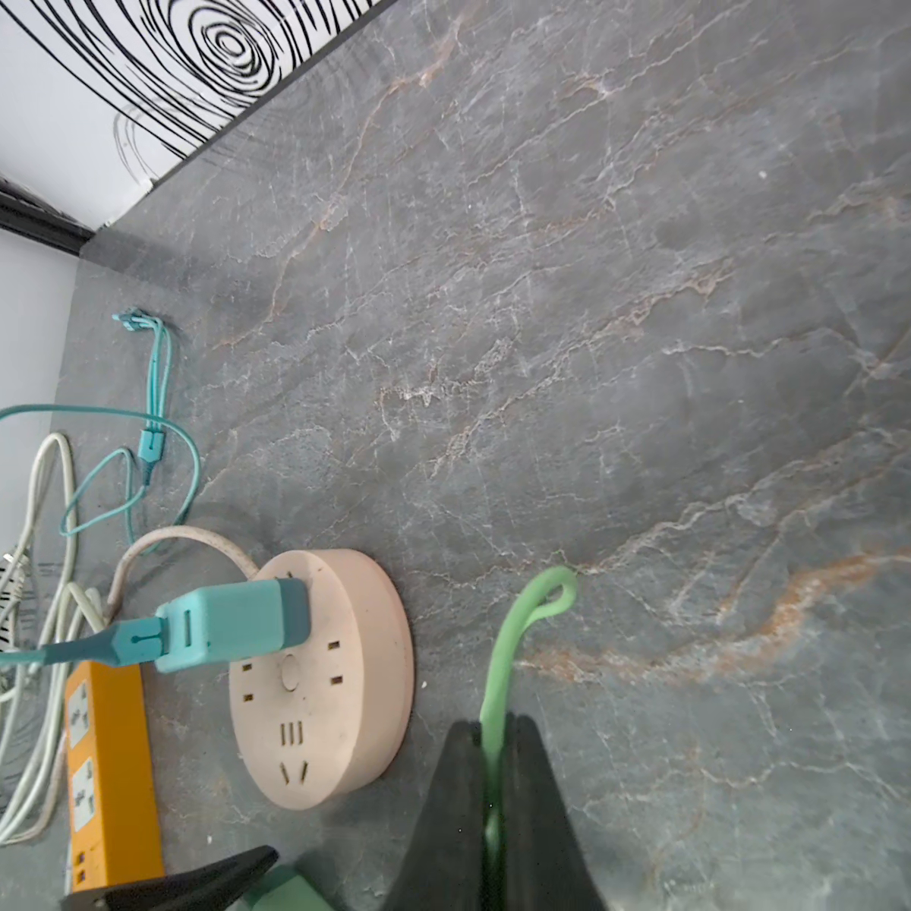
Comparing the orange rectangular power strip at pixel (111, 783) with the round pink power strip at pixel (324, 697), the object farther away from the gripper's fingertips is the orange rectangular power strip.
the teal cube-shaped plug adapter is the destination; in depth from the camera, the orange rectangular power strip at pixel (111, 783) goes closer
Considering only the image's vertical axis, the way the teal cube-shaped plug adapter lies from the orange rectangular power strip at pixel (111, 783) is up.
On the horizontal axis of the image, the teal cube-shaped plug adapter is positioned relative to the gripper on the left.
